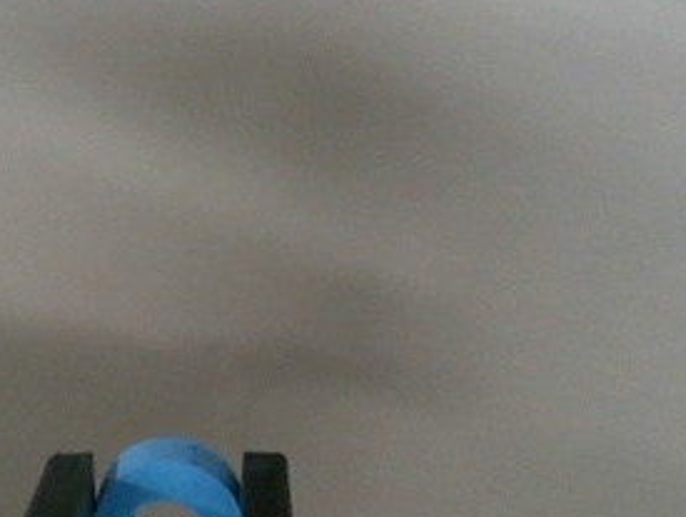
The distance between the lens and the surface at x=58, y=118 is 9 inches.
The distance from the surface at x=562, y=86 to the surface at x=410, y=378 is 3 inches.
The camera is separated from the surface at x=450, y=8 by 9 inches.
Relative to the camera, the surface at x=410, y=378 sits at a depth of 10 inches.
The surface at x=547, y=280 sits 10 inches from the camera.
